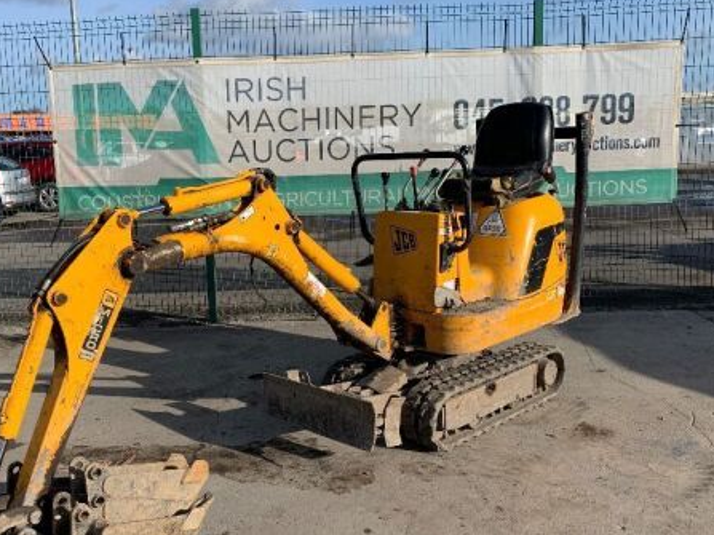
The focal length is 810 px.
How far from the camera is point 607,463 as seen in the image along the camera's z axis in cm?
510

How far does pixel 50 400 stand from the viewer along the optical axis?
3.59 m

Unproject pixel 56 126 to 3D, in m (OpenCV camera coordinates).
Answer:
(-3.21, -1.51, 8.59)

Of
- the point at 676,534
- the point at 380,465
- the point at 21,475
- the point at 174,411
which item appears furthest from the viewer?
the point at 174,411

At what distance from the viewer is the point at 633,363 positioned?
7.24 meters

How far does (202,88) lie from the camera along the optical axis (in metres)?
8.67

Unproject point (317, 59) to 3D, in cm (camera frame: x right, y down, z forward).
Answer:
(-43, -220, 872)

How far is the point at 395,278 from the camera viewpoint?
5648 millimetres

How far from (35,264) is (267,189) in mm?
9030

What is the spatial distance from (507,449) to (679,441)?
115cm

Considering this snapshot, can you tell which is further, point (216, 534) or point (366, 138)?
point (366, 138)

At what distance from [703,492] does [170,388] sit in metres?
4.05

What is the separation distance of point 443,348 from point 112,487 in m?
2.64

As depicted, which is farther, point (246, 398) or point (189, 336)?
point (189, 336)

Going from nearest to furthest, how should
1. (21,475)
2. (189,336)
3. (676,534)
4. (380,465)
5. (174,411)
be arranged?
(21,475) < (676,534) < (380,465) < (174,411) < (189,336)

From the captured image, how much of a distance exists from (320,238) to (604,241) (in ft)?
18.8

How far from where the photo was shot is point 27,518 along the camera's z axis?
3.43m

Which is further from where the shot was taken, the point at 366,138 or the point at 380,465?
the point at 366,138

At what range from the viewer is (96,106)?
859 cm

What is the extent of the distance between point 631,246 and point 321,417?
34.6 ft

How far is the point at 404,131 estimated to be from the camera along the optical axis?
8.88m

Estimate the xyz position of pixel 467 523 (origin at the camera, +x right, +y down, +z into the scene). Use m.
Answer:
(0.59, 1.36, 4.32)

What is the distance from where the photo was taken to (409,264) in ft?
18.2
